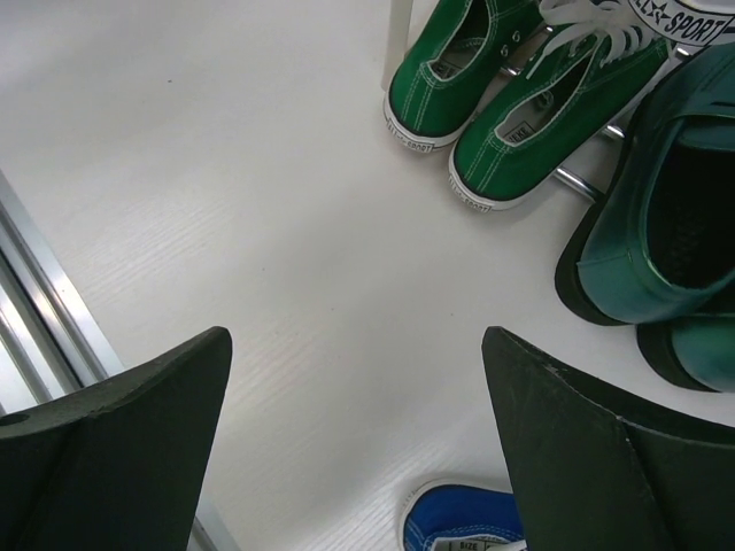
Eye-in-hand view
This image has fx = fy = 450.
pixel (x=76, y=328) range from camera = 13 inches
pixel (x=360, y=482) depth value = 12 inches
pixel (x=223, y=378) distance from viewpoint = 6 inches
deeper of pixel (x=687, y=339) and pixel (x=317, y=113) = Pixel (x=317, y=113)
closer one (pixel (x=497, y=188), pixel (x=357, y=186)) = Pixel (x=497, y=188)
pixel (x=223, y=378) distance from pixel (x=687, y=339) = 11 inches
